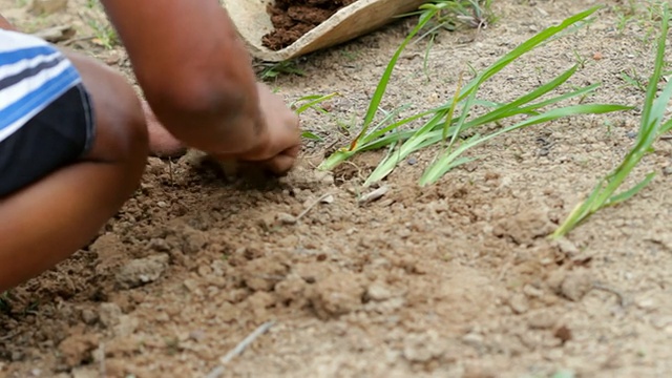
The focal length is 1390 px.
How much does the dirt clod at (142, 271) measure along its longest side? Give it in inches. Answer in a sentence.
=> The maximum extent of the dirt clod at (142, 271) is roughly 2.2 inches.
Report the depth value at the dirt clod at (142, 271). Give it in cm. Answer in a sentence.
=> The camera sees the dirt clod at (142, 271) at a depth of 132.4 centimeters.
